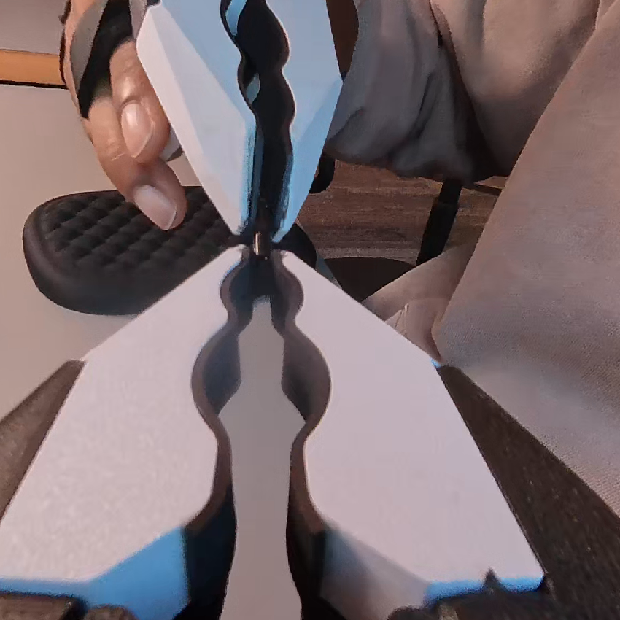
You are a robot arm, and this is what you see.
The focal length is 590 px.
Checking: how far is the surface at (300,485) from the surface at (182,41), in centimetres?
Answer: About 12.3 cm apart.
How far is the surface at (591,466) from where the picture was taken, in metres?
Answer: Looks like 0.223 m.
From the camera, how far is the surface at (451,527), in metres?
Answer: 0.072 m from the camera.
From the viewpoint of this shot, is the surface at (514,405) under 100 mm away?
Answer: no
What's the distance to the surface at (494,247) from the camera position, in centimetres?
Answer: That's 28.0 cm.
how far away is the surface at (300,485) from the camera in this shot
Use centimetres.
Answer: 7.6 cm, roughly.
